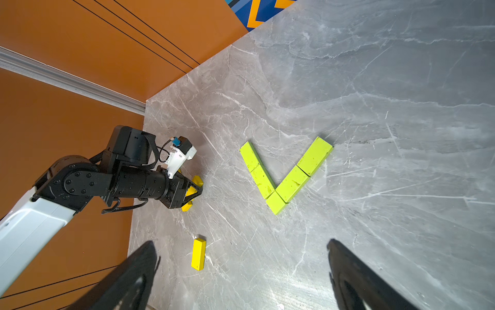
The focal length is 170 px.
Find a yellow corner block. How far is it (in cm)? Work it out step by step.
Pixel: (296, 179)
Edge pixels: (280, 196), (303, 171)
Span in pixels = sqrt((303 - 280)^2 + (196 - 171)^2) = 34 px
Actual span ≈ 6.0 cm
Distance from the camera = focal length * actual span / span in pixels = 170 * 6.0 / 34 = 30.0 cm
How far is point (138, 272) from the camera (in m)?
0.080
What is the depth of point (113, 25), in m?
0.466
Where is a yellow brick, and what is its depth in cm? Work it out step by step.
Pixel: (262, 178)
Edge pixels: (256, 167), (270, 194)
Span in pixels = sqrt((270 - 256)^2 + (194 - 167)^2) = 30 px
Actual span ≈ 5.9 cm
Distance from the camera = focal length * actual span / span in pixels = 170 * 5.9 / 30 = 33.4 cm
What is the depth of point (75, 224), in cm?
59.1
